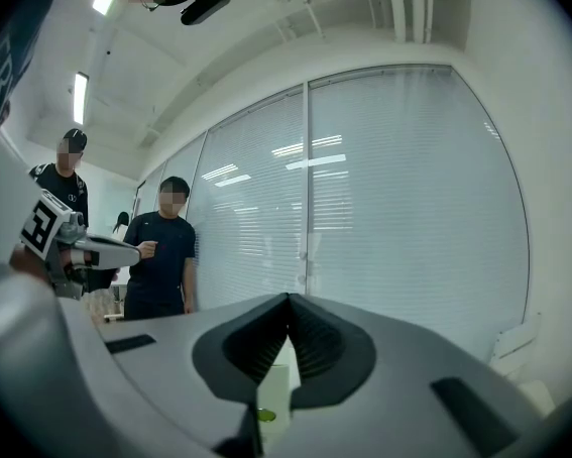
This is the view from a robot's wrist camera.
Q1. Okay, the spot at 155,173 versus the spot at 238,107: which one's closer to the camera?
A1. the spot at 238,107

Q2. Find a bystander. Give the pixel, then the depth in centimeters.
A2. 162,251, 83.3 centimeters

